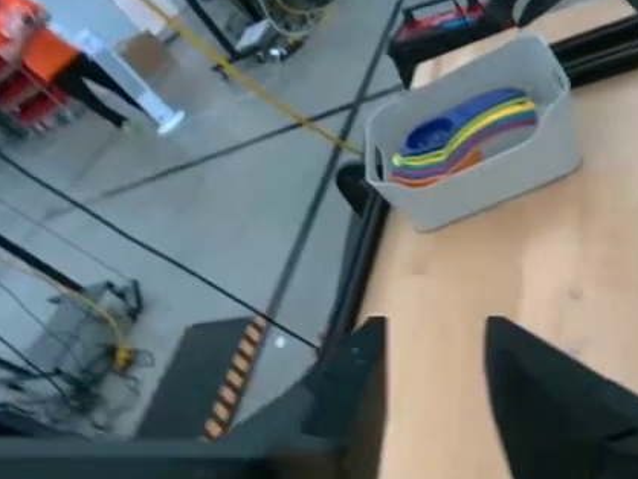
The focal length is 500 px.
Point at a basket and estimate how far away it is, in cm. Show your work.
Pixel: (472, 171)
Endpoints: (373, 189), (570, 92)
Span in the image = √((570 − 373)² + (189 − 92)²) = 220 px
Physical span ≈ 18.9 cm
Depth = focal length × physical span ÷ span in the image = 500 × 18.9 ÷ 220 = 43.0 cm
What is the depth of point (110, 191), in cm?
396.8
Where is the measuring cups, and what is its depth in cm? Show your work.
Pixel: (464, 133)
Endpoints: (390, 173), (531, 100)
Span in the image = √((531 − 390)² + (173 − 100)²) = 159 px
Physical span ≈ 15.0 cm
Depth = focal length × physical span ÷ span in the image = 500 × 15.0 ÷ 159 = 47.2 cm
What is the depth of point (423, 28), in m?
1.856
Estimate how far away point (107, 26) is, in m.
4.989
